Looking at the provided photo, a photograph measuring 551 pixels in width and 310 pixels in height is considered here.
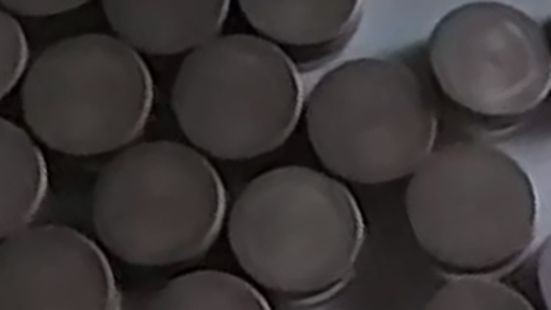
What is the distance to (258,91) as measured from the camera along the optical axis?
0.32 m

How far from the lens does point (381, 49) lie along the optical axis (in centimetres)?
33.4

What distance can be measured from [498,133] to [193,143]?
0.260ft

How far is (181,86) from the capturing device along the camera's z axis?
0.33 metres

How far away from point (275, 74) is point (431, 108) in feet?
0.13

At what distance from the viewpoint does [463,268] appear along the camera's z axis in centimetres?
31.4

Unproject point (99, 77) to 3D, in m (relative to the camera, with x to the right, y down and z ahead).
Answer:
(-0.045, -0.020, 0.329)

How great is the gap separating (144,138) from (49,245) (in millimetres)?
36

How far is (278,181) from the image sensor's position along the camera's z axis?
0.32m

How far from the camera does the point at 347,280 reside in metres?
0.32

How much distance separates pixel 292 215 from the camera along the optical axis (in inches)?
12.50

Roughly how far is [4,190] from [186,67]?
0.182 ft

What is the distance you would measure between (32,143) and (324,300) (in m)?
0.08

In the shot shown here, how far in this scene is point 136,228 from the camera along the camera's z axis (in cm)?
31.6

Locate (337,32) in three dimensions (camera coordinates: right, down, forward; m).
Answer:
(0.016, -0.032, 0.335)

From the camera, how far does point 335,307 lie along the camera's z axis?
1.048ft

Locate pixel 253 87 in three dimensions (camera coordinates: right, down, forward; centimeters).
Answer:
(-0.6, -1.7, 32.4)
